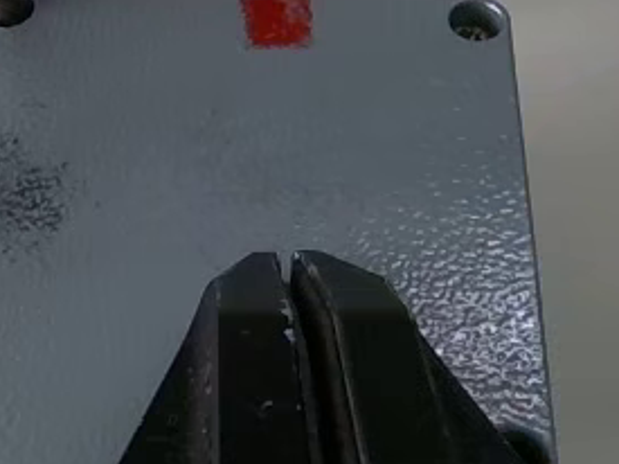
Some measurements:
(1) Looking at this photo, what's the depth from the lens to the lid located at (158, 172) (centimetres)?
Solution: ~11.2 cm
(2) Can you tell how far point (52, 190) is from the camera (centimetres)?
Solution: ~10.9 cm
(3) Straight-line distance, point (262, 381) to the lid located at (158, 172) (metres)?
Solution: ~0.046 m
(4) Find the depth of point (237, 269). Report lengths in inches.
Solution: ~3.9 in
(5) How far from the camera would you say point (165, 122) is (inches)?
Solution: ~4.6 in
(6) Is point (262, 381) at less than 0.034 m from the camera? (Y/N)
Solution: N
